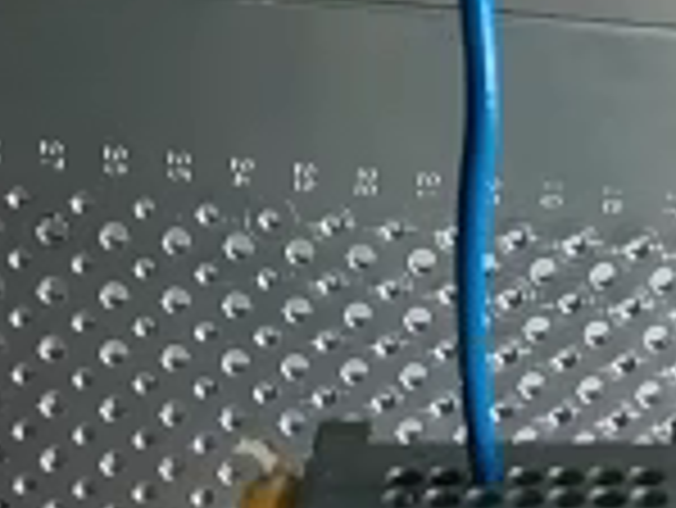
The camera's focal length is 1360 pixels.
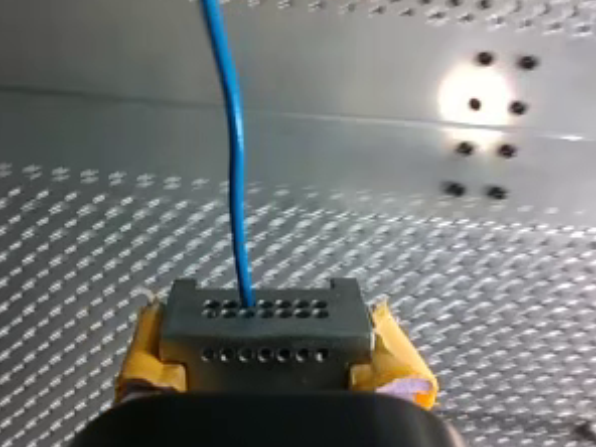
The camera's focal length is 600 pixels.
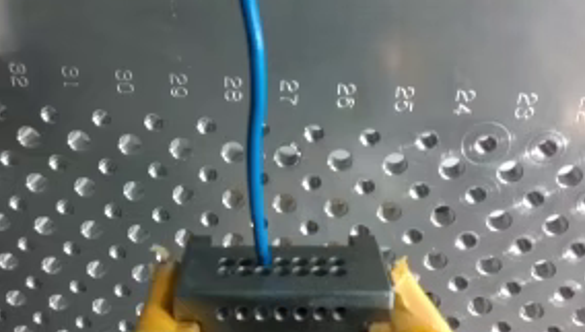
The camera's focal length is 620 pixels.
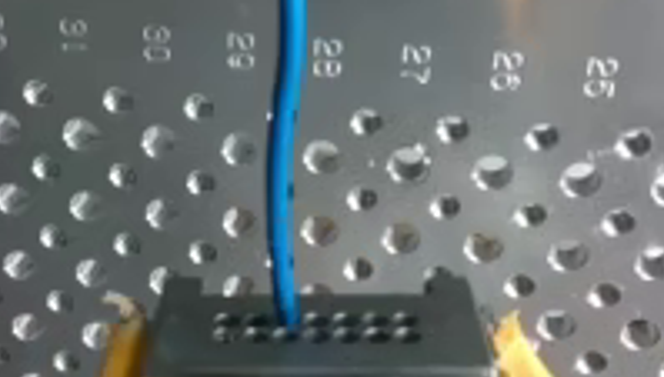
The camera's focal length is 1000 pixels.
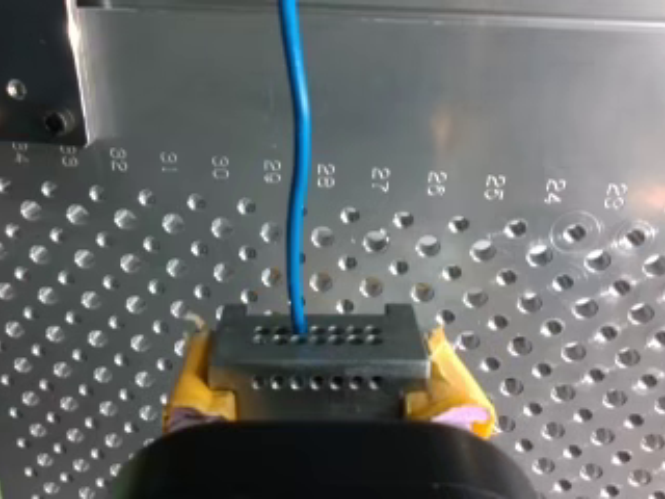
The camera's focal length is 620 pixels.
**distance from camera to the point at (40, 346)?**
roughly 28.2 cm

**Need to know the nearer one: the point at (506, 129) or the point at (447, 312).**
the point at (506, 129)

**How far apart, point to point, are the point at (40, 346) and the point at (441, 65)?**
roughly 21.3 cm

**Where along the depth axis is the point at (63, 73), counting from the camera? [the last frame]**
roughly 22.0 cm

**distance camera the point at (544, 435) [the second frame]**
roughly 52.2 cm

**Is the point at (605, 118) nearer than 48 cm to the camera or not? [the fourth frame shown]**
yes

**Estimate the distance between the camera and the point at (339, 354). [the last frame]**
roughly 11.9 cm

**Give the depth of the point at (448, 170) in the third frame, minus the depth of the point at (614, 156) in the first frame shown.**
-20.5 cm

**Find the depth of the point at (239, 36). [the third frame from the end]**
roughly 21.3 cm

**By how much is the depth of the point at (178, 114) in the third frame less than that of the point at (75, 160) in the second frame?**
19.6 cm

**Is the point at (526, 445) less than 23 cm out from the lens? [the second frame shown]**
no

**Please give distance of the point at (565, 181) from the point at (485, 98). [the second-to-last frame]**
roughly 2.8 cm

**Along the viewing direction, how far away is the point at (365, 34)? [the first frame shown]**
roughly 43.1 cm

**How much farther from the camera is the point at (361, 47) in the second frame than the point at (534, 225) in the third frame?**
18.7 cm

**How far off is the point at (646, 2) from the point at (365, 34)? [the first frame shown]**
roughly 8.8 cm

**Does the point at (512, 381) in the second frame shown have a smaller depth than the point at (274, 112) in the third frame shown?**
no

